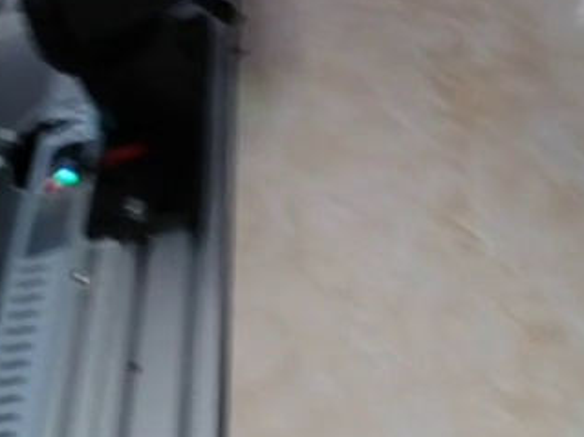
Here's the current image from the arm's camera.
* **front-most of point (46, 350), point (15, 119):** point (46, 350)
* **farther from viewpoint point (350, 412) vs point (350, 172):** point (350, 172)
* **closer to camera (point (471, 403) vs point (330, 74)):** point (471, 403)
